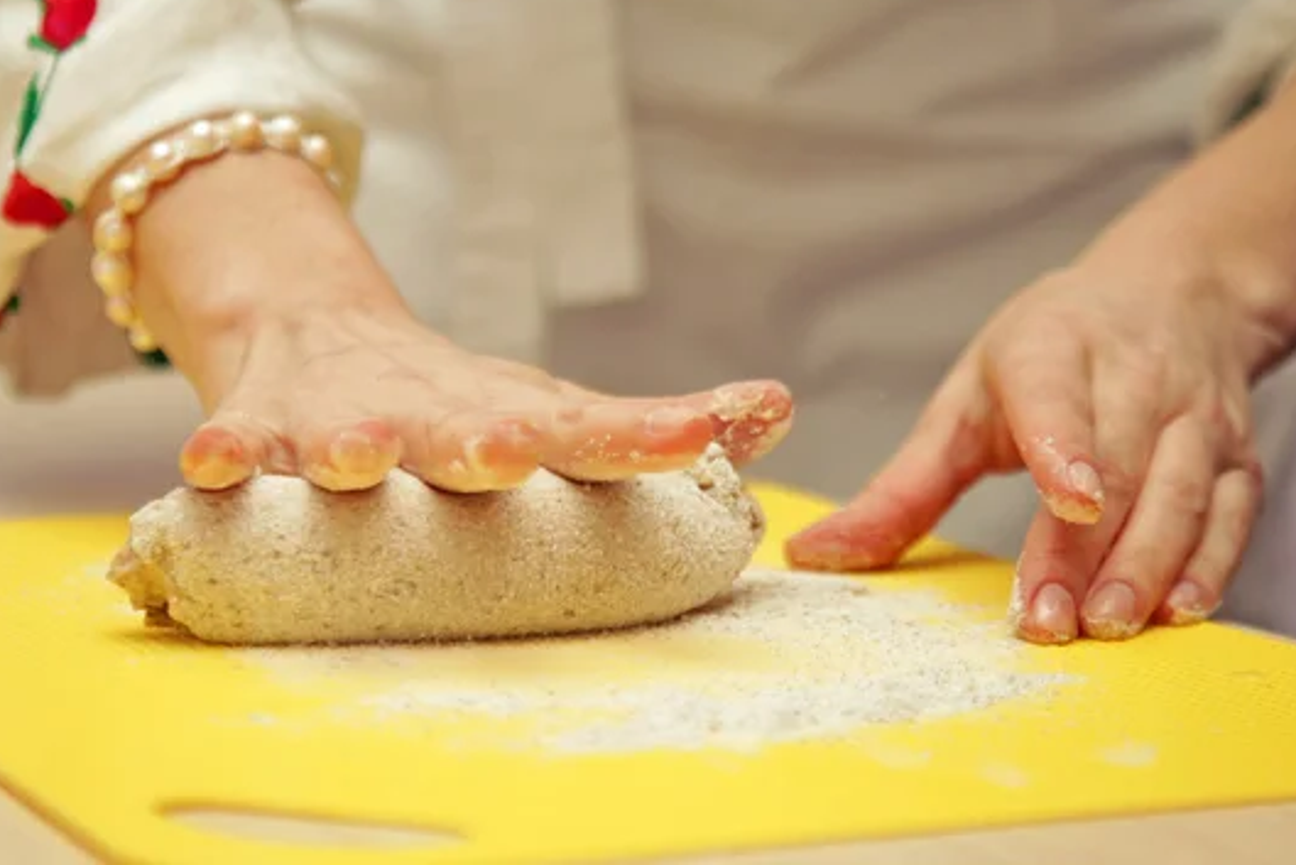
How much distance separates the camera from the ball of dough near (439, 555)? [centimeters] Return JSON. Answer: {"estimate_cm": 75.8}
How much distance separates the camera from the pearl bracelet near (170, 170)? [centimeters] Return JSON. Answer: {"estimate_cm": 89.3}
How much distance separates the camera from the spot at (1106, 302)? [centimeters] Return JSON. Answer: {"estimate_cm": 87.1}
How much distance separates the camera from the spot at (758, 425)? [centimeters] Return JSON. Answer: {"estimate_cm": 80.2}
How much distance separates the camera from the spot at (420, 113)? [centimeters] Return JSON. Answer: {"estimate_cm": 107.0}
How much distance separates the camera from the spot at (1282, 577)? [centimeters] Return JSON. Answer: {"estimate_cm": 106.4}
